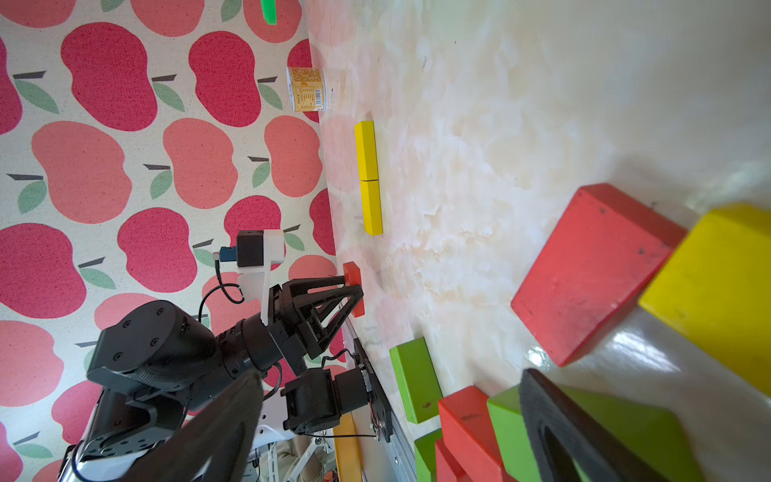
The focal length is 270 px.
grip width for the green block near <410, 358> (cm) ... 3.5
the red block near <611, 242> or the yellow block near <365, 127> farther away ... yellow block
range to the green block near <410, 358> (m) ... 0.249
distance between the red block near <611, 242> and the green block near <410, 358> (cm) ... 20.2
